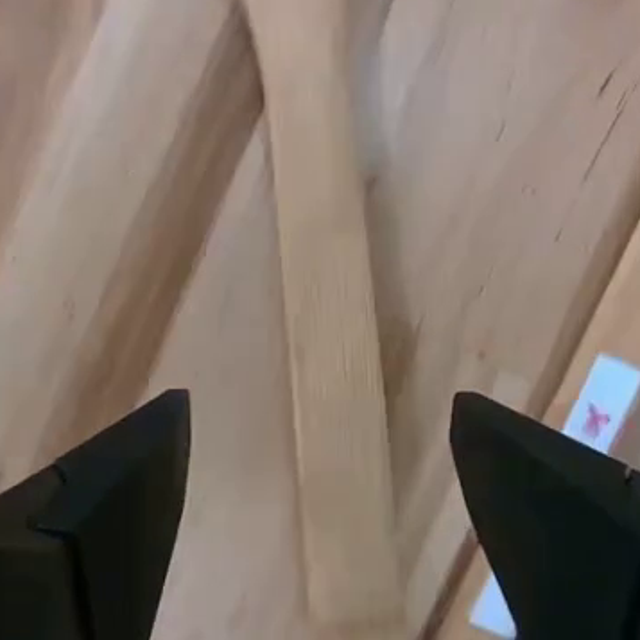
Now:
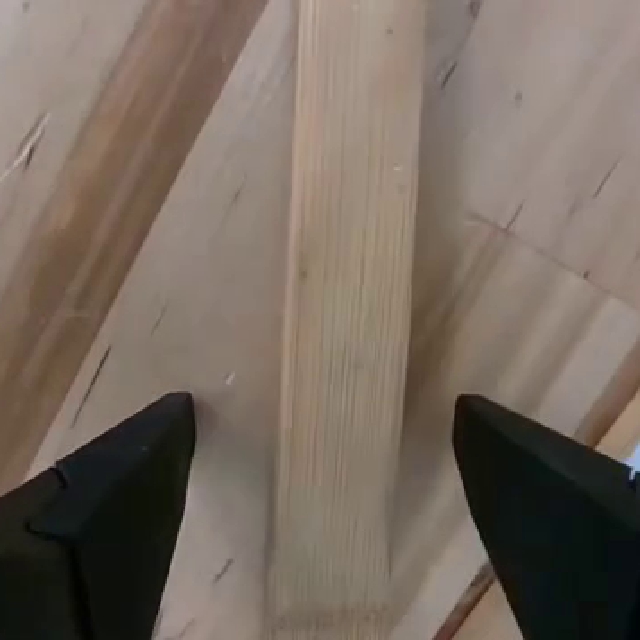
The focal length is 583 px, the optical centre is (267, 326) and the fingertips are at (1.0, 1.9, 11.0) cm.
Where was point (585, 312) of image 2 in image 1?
[485, 383]
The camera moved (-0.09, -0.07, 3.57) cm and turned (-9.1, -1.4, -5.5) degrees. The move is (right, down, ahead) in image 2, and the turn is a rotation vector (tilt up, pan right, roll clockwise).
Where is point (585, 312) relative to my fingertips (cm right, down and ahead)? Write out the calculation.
Same point in image 1: (485, 383)
Lens distortion: small
With the camera's turn undone = (485, 383) rotated by (9.1, 1.4, 5.5) degrees = (498, 312)
Shift in x = 498 - 585 = -87 px
Pixels from centre = 498 - 267 = 231 px
Depth = (focal length * move right - pixels from centre * move ahead) / shift = (583 * (-0.09) - 231 * 3.57) / (-87) = (-52.47 - 824.67) / (-87) = -877.14 / (-87) = 10.1 cm
Right of the camera = (x - centre x) * depth / focal length = (585 - 267) * 10.1 / 583 = 5.5 cm
Down from the camera = (y - centre y) * depth / focal length = (312 - 326) * 10.1 / 583 = -0.2 cm
Offset = (right, down, depth) - fingertips = (5.5, -0.2, 10.1) - (1.0, 1.9, 11.0) = (4.5, -2.1, -0.9) cm
Would the fingertips close on that exact spot? no
